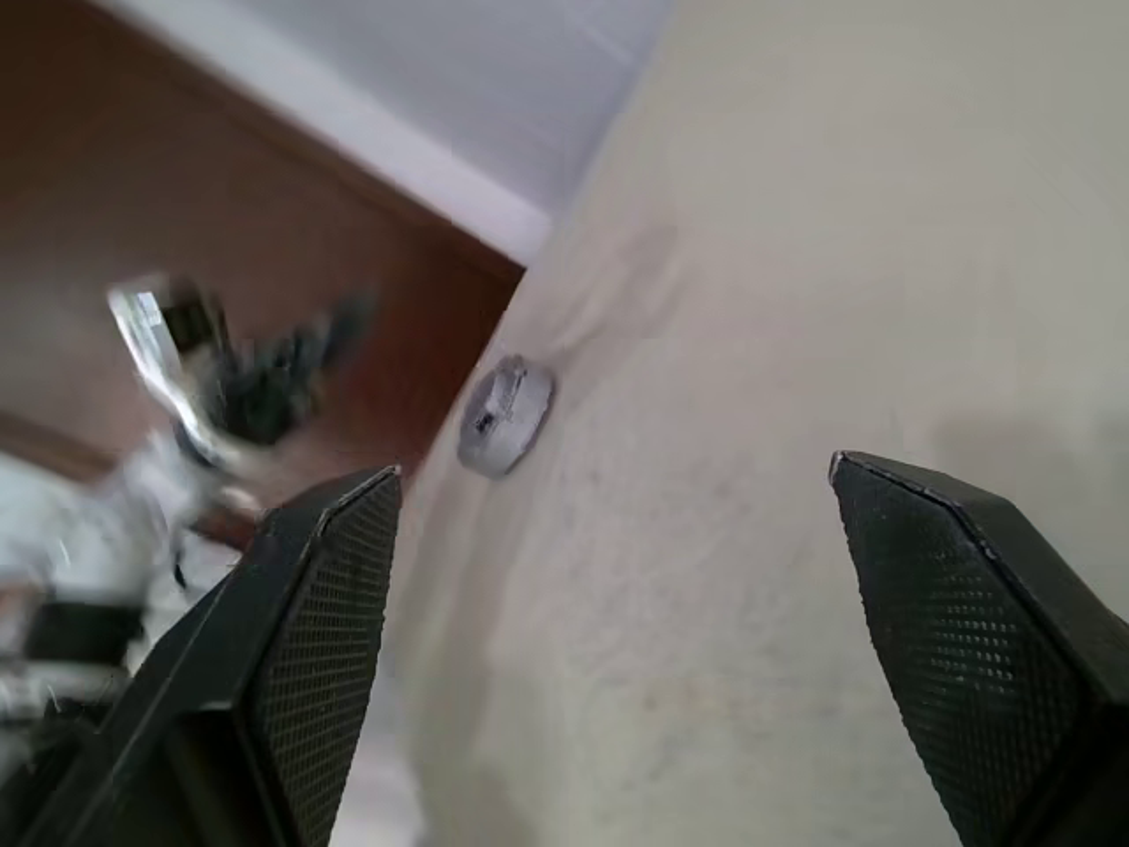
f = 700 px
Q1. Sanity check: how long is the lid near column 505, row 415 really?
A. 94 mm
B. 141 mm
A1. A

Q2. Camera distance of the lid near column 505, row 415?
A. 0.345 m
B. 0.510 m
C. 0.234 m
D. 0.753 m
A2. B

